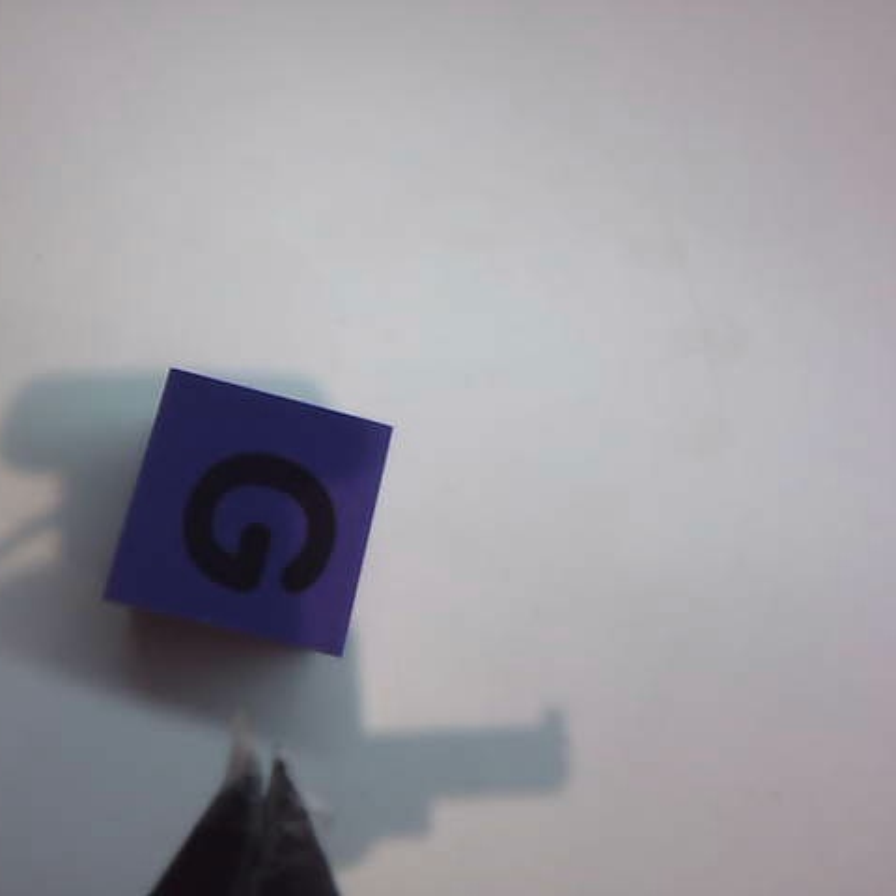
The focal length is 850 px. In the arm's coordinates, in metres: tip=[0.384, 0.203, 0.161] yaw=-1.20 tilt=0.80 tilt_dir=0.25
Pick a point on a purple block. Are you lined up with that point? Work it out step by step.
Purple block: at (249, 518)
Going straight down, the gripper lands at: (246, 703)
Gap right in the image ≈ -0.002 m
Gap up in the image ≈ 0.041 m
Image right, in the arm's axes = (cos(yaw), sin(yaw)) = (cos(-1.20), sin(-1.20)) = (0.362, -0.932)
Image up, in the arm's axes = (-sin(yaw), cos(yaw)) = (0.932, 0.362)
Move = gap right * image right + gap up * image up = -0.002 * (0.362, -0.932) + 0.041 * (0.932, 0.362) = (0.037, 0.017) m
Target = tip + move = (0.384, 0.203) + (0.037, 0.017) = (0.421, 0.220) m
Length of the move = sqrt(0.037^2 + 0.017^2) = 0.041 m
Lined up (within 0.02 m)? 0.041 >= 0.02, so no
